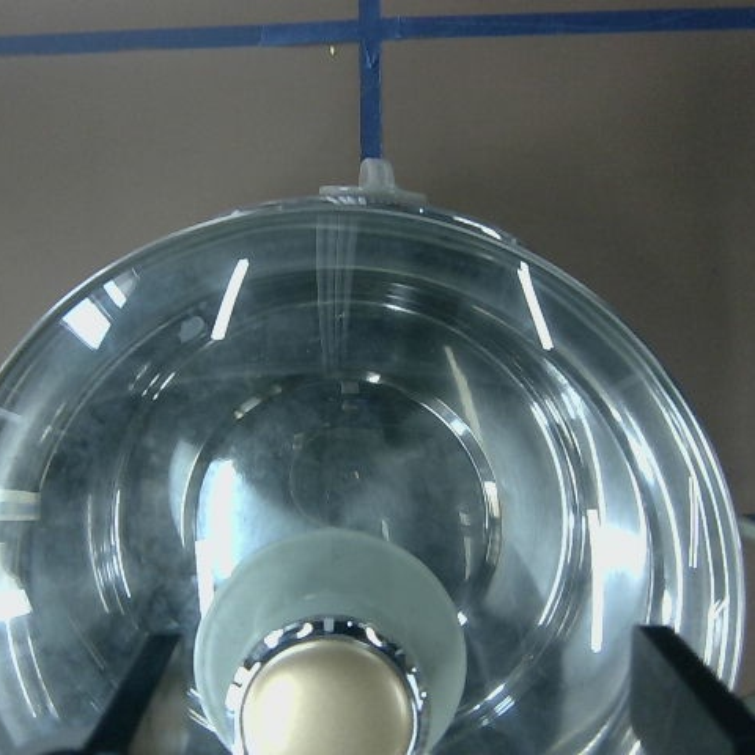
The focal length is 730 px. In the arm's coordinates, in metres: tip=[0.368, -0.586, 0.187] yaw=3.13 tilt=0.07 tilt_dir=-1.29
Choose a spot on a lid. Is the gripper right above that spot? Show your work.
Lid: pixel (360, 362)
Where the gripper would land: (402, 640)
Error right in the image ~ -0.010 m
Error up in the image ~ 0.062 m
Image right, in the arm's axes = (cos(yaw), sin(yaw)) = (cos(3.13), sin(3.13)) = (-1.000, 0.012)
Image up, in the arm's axes = (-sin(yaw), cos(yaw)) = (-0.012, -1.000)
Move = error right * image right + error up * image up = -0.010 * (-1.000, 0.012) + 0.062 * (-0.012, -1.000) = (0.009, -0.062) m
Goal = tip + move = (0.368, -0.586) + (0.009, -0.062) = (0.377, -0.648) m
Distance to move = sqrt(0.009**2 + (-0.062)**2) = 0.063 m
Lined up (within 0.02 m)? 0.063 >= 0.02, so no
